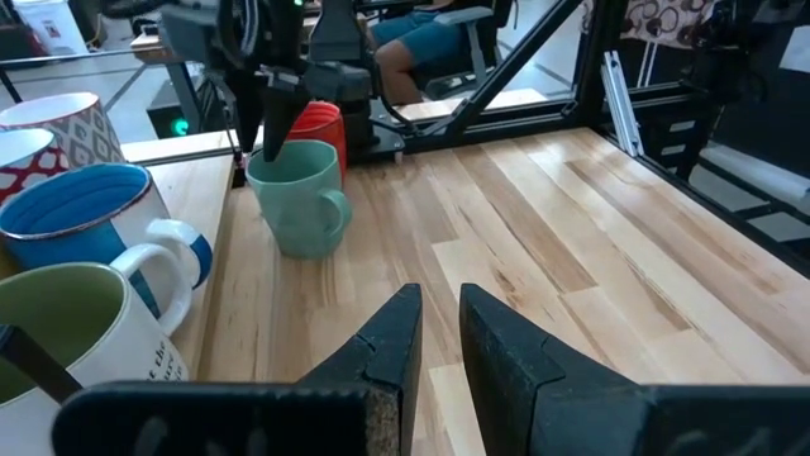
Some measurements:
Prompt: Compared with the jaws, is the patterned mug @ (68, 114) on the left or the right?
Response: left

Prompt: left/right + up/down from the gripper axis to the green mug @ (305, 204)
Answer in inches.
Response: left by 4.2, down by 2.0

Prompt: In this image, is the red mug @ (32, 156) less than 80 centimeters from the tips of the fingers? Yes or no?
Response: yes

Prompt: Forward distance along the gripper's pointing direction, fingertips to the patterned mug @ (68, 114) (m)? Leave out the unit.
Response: 0.288

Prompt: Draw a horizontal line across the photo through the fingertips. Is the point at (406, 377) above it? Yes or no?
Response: no

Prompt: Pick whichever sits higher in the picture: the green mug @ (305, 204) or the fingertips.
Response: the green mug @ (305, 204)

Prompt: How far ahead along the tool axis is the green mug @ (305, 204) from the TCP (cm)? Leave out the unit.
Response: 26.9

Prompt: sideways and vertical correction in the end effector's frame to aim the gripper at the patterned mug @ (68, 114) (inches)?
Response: left by 12.7, up by 1.2

